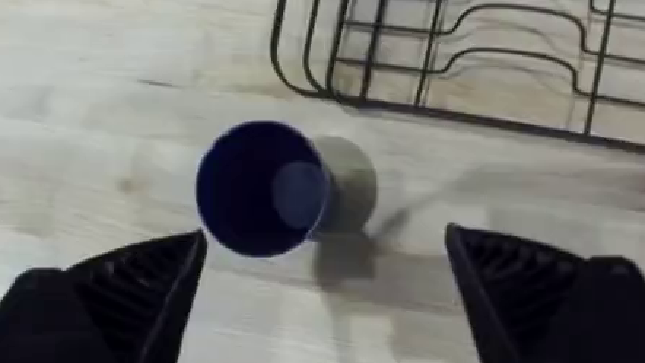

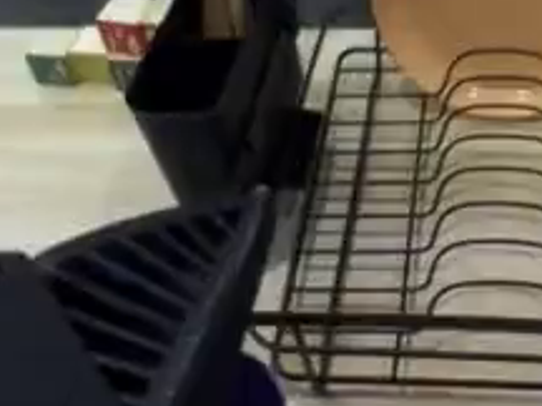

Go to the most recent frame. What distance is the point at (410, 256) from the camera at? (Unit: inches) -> It's 21.6 inches away.
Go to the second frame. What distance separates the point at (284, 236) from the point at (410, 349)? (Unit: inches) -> Around 4.4 inches, point to point.
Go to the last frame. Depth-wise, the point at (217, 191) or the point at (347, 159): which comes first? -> The point at (217, 191) is nearer the lens.
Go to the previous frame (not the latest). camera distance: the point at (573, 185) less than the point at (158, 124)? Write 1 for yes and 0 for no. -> 1
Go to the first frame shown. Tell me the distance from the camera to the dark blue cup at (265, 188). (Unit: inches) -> Roughly 15.2 inches from the viewpoint.
